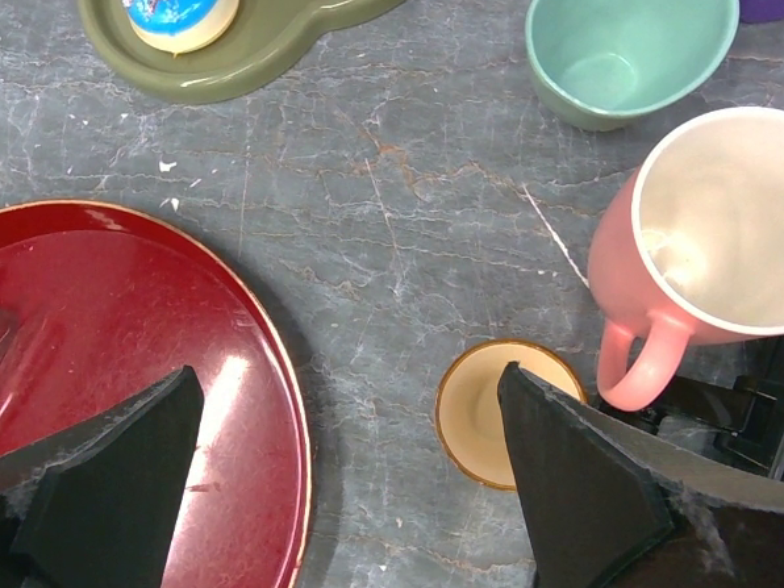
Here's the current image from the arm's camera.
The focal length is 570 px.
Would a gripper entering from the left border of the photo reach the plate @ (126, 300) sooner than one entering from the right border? yes
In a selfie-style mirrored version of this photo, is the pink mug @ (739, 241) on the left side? yes
